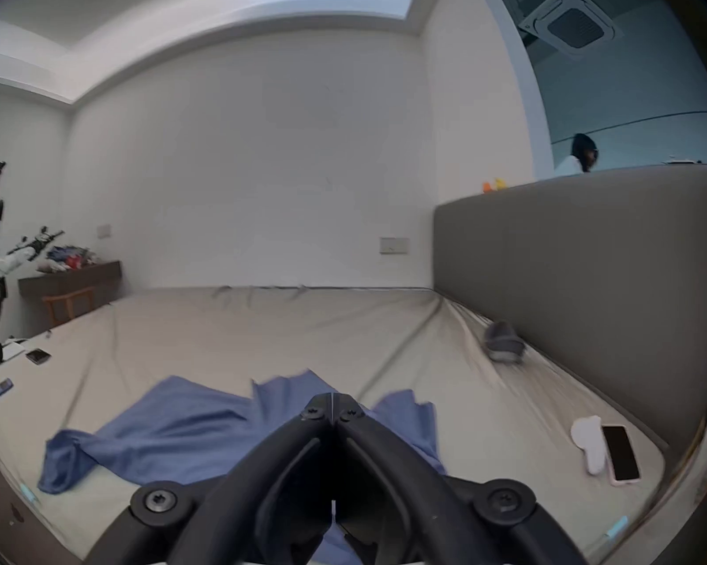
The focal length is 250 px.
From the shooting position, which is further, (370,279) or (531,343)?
(370,279)

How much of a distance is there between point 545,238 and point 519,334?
0.308 meters

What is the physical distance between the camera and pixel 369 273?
59.02 inches

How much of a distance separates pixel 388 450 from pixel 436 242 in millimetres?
1487

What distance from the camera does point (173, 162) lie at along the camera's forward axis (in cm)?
129.2

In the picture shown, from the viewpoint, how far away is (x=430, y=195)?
145.8cm

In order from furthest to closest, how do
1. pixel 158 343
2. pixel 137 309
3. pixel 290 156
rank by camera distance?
pixel 290 156
pixel 137 309
pixel 158 343

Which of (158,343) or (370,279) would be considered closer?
(158,343)

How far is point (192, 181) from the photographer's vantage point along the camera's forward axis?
52.31 inches

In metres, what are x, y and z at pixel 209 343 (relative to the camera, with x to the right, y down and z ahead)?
(-0.492, 0.211, 0.748)

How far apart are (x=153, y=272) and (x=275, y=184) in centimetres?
106.4

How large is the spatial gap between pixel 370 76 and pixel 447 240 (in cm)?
121.5

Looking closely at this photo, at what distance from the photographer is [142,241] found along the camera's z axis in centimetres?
133.9

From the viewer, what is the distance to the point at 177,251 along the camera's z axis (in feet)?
4.522

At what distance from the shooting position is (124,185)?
4.117 feet

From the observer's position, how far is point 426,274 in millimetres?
1519

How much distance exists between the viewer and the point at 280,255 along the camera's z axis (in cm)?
144.4

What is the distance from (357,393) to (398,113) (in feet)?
5.284

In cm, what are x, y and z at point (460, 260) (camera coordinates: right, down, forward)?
(51.8, -10.9, 114.0)

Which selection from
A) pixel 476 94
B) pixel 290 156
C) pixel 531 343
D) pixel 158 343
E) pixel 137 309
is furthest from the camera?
pixel 290 156

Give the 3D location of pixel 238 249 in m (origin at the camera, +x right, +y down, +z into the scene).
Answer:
(-0.699, -0.209, 1.417)

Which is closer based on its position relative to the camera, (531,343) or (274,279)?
(531,343)

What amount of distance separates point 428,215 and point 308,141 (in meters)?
0.859
